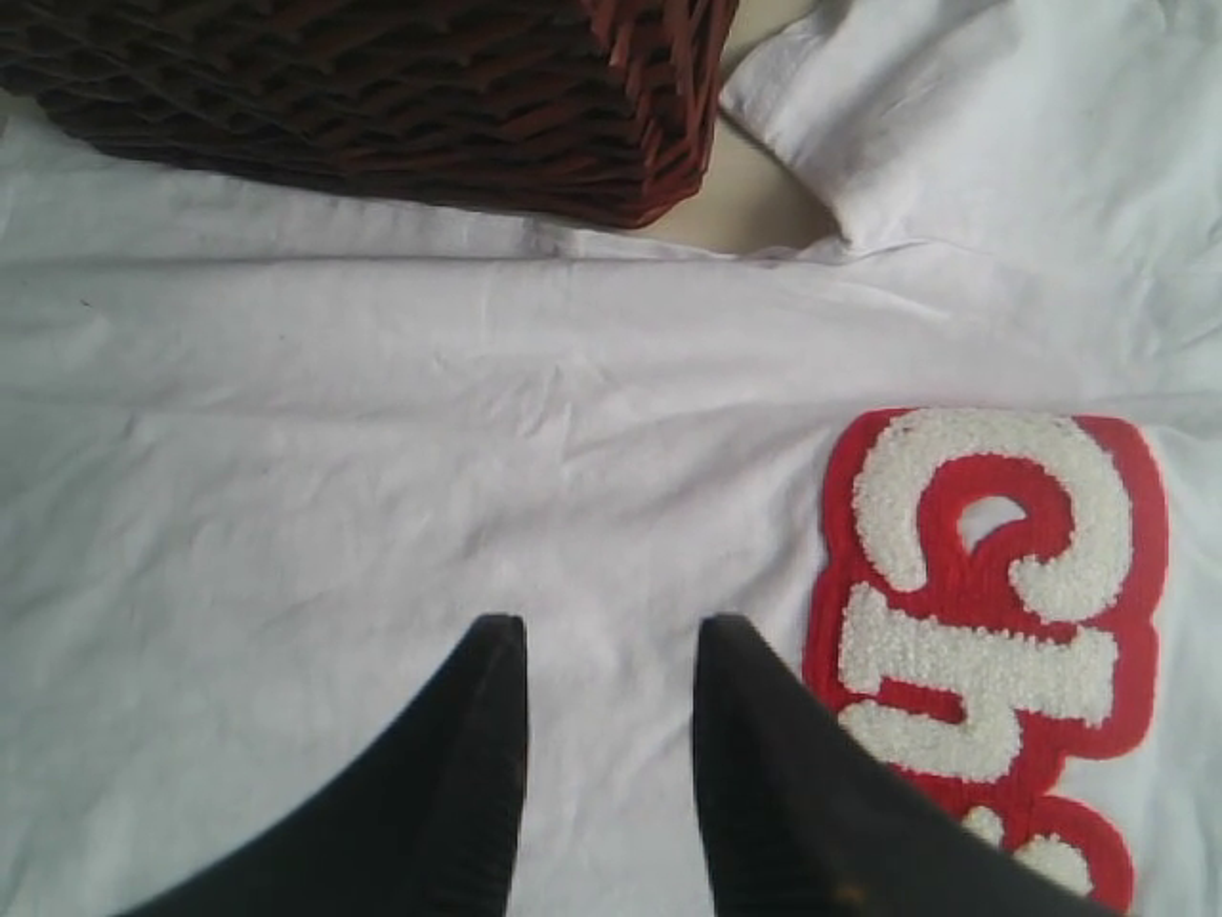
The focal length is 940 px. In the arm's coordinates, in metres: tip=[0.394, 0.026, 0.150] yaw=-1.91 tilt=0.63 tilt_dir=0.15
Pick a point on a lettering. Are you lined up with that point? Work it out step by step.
Lettering: pixel (982, 574)
Spot straight below the gripper: (779, 634)
Gap right in the picture ≈ 0.055 m
Gap up in the picture ≈ 0.017 m
Picture right, in the arm's axes = (cos(yaw), sin(yaw)) = (cos(-1.91), sin(-1.91)) = (-0.333, -0.943)
Picture up, in the arm's axes = (-sin(yaw), cos(yaw)) = (0.943, -0.333)
Move = gap right × picture right + gap up × picture up = 0.055 × (-0.333, -0.943) + 0.017 × (0.943, -0.333) = (-0.002, -0.058) m
New position = tip + move = (0.394, 0.026) + (-0.002, -0.058) = (0.392, -0.032) m
Distance to move = √((-0.002)² + (-0.058)²) = 0.058 m
Lined up (within 0.02 m)? 0.058 ≥ 0.02, so no
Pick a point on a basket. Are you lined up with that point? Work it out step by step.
Basket: pixel (384, 86)
Spot straight below the gripper: (779, 634)
Gap right in the picture ≈ -0.093 m
Gap up in the picture ≈ 0.144 m
Picture right, in the arm's axes = (cos(yaw), sin(yaw)) = (cos(-1.91), sin(-1.91)) = (-0.333, -0.943)
Picture up, in the arm's axes = (-sin(yaw), cos(yaw)) = (0.943, -0.333)
Move = gap right × picture right + gap up × picture up = -0.093 × (-0.333, -0.943) + 0.144 × (0.943, -0.333) = (0.167, 0.040) m
New position = tip + move = (0.394, 0.026) + (0.167, 0.040) = (0.561, 0.066) m
Distance to move = √(0.167² + 0.040²) = 0.172 m
Lined up (within 0.02 m)? 0.172 ≥ 0.02, so no
